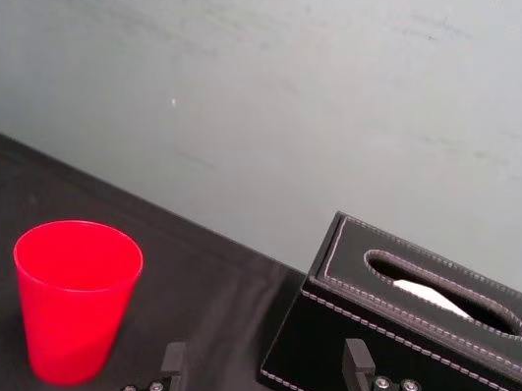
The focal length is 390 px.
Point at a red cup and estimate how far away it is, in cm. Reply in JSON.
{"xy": [79, 300], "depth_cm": 18.2}
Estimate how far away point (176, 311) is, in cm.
30.8
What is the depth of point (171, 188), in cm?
76.4
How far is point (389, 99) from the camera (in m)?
0.59
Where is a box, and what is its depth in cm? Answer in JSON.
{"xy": [415, 332], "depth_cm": 21.7}
